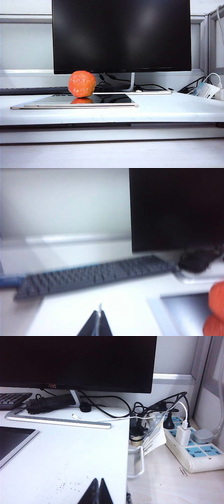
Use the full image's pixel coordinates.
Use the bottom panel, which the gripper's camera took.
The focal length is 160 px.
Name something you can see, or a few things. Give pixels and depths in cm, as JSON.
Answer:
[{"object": "power strip", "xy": [191, 450], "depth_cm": 36.6}]

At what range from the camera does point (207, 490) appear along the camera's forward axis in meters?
0.30

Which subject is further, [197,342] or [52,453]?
[197,342]

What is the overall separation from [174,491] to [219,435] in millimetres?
210

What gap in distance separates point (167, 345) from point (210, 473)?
410 mm

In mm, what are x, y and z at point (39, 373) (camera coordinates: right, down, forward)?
(-203, -125, 437)

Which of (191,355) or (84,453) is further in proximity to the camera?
(191,355)

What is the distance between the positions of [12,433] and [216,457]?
46.3cm

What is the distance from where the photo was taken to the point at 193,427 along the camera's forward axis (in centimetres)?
54.5

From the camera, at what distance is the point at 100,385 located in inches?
16.64

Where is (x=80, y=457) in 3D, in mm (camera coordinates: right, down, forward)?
(-65, 74, 305)

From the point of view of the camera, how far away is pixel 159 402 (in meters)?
0.59

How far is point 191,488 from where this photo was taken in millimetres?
309

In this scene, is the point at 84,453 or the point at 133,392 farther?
the point at 133,392

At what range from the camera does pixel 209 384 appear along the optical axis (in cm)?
49.3

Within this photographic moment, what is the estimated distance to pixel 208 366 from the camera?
0.51m

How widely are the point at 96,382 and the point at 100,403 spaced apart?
0.17 m

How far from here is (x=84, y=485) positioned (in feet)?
0.81
